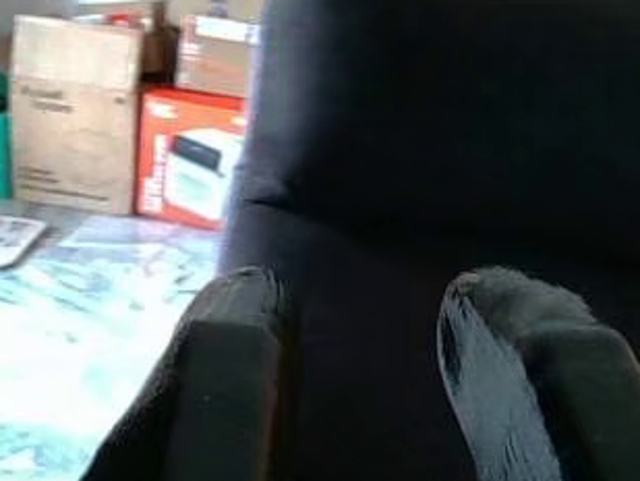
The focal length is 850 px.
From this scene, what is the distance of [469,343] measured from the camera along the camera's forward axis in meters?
0.093

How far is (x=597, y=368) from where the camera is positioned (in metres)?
0.070

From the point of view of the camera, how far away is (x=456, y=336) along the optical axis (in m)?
0.099

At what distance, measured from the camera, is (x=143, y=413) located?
6.9 centimetres

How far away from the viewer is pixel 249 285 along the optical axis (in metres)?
0.092

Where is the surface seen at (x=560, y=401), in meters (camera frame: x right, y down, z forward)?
(0.019, 0.013, 0.067)

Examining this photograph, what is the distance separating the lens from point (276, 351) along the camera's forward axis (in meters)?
0.075

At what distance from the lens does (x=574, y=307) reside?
0.083 m

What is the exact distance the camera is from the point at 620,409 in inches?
2.59

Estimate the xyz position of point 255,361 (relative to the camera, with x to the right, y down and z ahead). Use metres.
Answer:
(-0.006, 0.011, 0.073)

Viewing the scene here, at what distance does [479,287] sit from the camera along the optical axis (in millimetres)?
95
